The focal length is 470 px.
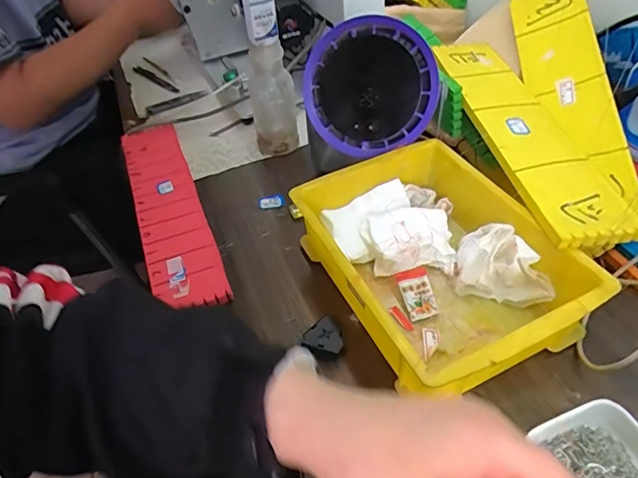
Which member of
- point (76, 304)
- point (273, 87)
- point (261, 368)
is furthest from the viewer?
point (273, 87)

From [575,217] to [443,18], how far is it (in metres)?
0.53

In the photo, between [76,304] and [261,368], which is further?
[76,304]

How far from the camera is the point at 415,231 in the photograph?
0.45 metres

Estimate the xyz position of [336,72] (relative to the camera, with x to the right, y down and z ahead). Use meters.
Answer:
(0.020, -0.186, 0.524)

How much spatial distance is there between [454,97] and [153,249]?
37.6 cm

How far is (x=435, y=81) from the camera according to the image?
1.622 feet

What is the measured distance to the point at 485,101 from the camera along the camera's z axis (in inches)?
20.89

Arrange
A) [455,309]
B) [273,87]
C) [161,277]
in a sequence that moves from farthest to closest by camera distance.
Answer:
[273,87], [161,277], [455,309]

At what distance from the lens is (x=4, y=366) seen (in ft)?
0.84

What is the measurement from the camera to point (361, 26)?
0.50 metres

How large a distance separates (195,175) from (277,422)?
1.517ft

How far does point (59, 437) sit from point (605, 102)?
563 mm

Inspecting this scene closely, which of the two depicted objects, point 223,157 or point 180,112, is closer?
point 223,157

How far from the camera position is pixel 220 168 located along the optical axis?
2.058 ft

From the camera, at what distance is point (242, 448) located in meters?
0.24

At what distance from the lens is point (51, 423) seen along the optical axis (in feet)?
0.89

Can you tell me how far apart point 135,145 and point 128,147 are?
0.036ft

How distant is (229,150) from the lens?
25.63 inches

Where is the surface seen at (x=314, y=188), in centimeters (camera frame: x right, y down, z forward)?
(-0.5, -5.1, 47.2)

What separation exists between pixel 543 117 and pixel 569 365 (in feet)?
0.87

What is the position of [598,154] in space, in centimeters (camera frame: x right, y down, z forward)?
(27.4, -8.3, 45.9)

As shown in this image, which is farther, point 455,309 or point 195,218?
point 195,218
